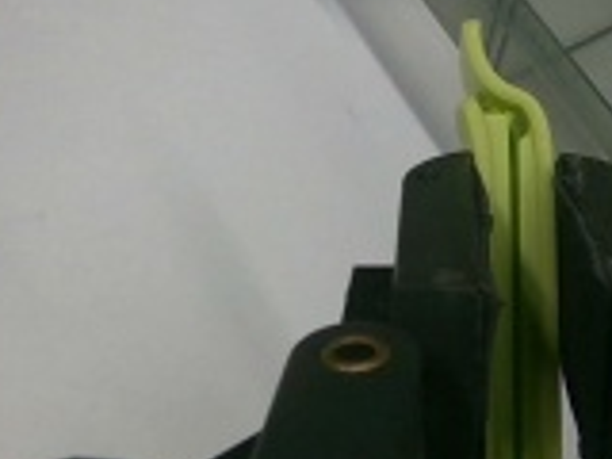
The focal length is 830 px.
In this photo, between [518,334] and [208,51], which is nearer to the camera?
[518,334]

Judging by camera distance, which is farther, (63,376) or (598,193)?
(63,376)

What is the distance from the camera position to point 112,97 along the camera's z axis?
208 mm

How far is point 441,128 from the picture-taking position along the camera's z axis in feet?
0.661

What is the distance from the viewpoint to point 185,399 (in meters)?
0.180

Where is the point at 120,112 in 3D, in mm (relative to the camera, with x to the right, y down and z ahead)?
(-43, -28, 207)

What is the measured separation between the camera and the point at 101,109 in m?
0.207

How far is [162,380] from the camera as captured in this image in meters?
0.182

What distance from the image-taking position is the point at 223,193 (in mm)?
197

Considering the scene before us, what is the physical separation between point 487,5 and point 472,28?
0.269 feet

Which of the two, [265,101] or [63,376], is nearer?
[63,376]

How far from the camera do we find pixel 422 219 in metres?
0.083

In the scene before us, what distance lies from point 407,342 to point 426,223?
0.016m

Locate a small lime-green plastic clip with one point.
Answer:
(514, 292)

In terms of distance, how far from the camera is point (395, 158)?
7.83 inches

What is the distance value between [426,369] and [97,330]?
0.411ft

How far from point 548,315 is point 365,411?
34 mm

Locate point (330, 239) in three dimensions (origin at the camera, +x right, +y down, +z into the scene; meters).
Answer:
(0.006, 0.002, 0.192)
